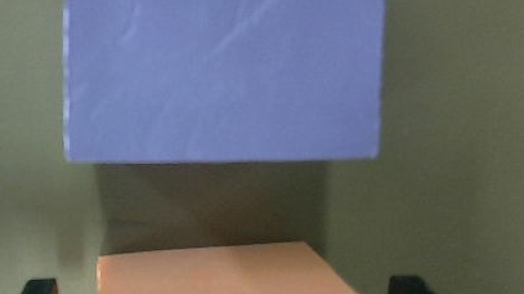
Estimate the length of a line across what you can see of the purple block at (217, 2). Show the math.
Physical size ≈ 6.0 cm
Opposite edges: (66, 2), (384, 2)
Apparent size = 384 - 66 = 318 px
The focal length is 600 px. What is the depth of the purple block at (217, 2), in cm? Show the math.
Depth = focal length · physical size / apparent size = 600 · 6.0 / 318 = 11.3 cm
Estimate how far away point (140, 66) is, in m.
0.11
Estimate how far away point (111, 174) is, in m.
0.18
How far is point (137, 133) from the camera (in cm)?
11.5
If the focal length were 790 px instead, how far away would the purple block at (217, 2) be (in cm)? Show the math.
Depth = focal length · physical size / apparent size = 790 · 6.0 / 318 = 14.9 cm
